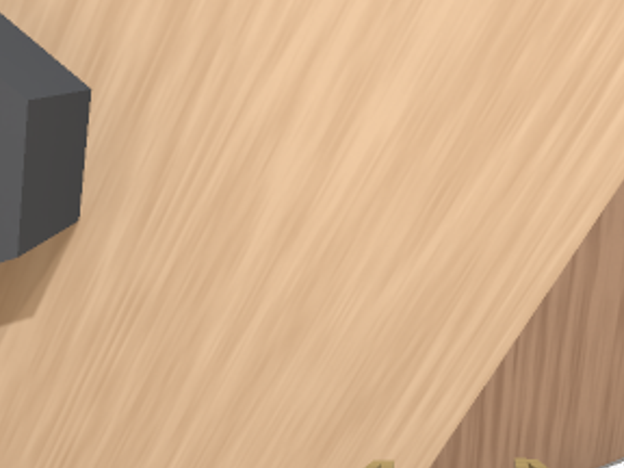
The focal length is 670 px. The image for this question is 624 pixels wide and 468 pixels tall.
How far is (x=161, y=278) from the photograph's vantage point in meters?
0.124

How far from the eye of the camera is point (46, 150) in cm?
10.5

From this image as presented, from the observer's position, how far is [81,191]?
0.120 meters

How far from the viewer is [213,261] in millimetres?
122

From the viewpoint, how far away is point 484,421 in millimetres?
128

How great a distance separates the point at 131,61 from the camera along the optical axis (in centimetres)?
11.4

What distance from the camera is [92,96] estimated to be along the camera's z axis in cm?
11.6

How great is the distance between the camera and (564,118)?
0.355 feet
